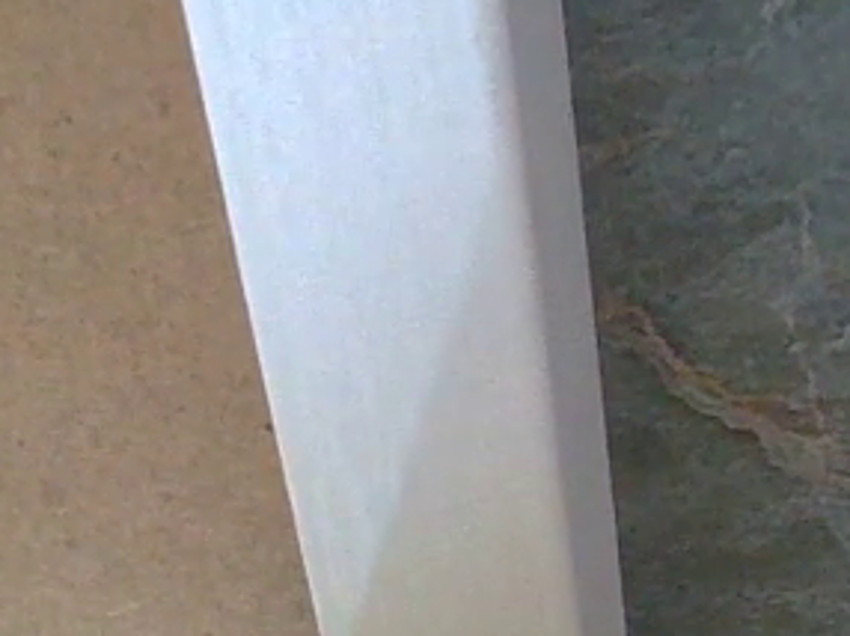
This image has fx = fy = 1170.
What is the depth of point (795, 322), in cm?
9.3
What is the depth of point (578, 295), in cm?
8.9
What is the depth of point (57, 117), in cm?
9.6
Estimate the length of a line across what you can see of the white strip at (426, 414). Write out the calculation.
Physical size ≈ 2.5 cm
Endpoints: (278, 431), (597, 395)
Apparent size = sqrt((597 - 278)^2 + (431 - 395)^2) = 321 px
